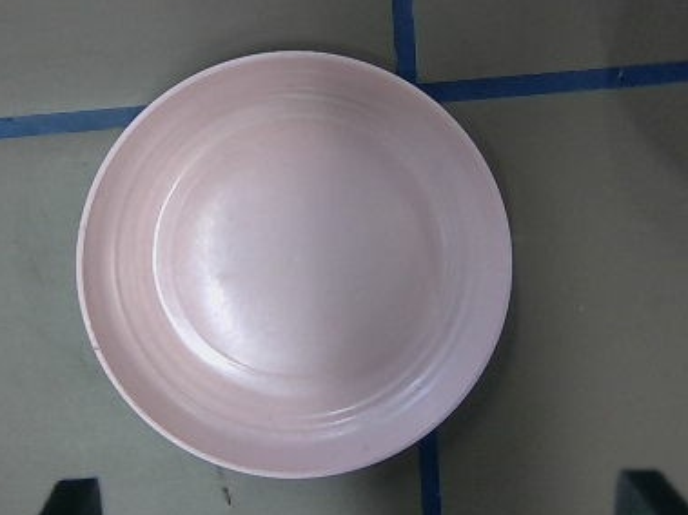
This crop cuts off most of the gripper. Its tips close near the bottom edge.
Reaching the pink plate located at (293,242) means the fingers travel 12 mm to the left, 4 mm up and 255 mm forward.
